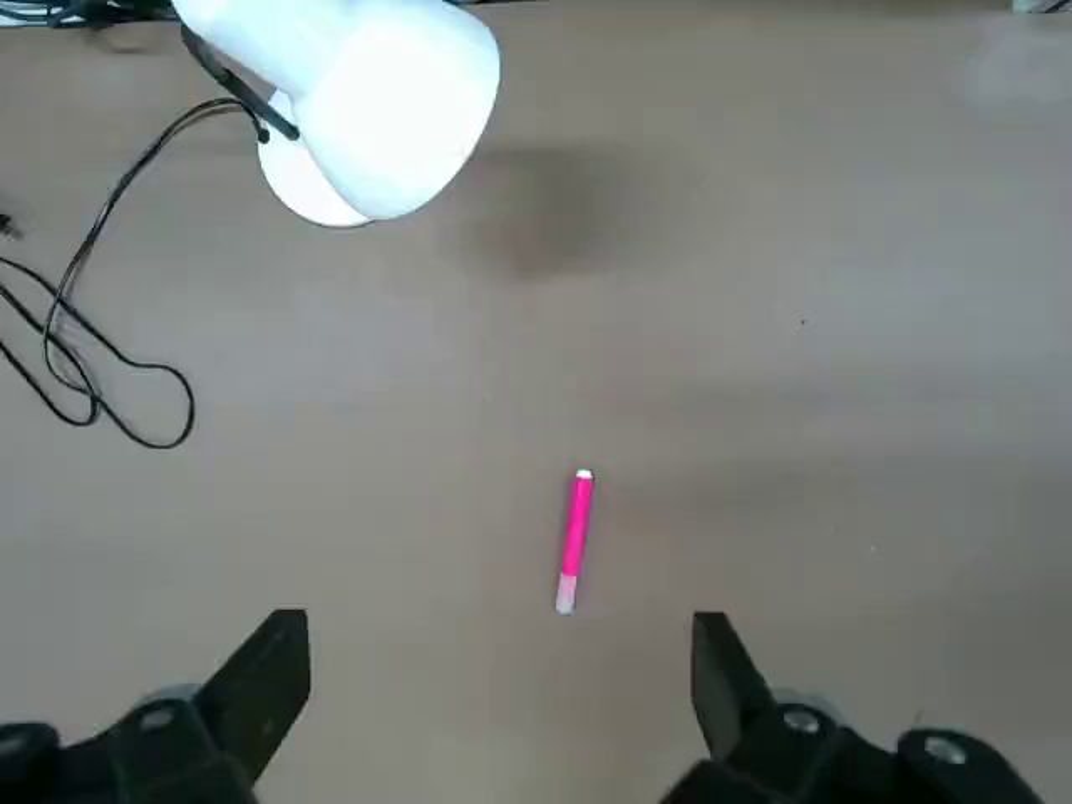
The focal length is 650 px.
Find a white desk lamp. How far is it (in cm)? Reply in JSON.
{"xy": [360, 101], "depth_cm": 29.0}
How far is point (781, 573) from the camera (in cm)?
60.6
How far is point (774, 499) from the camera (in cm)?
60.1
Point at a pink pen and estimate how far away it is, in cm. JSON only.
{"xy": [573, 540], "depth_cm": 59.1}
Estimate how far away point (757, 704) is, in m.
0.104
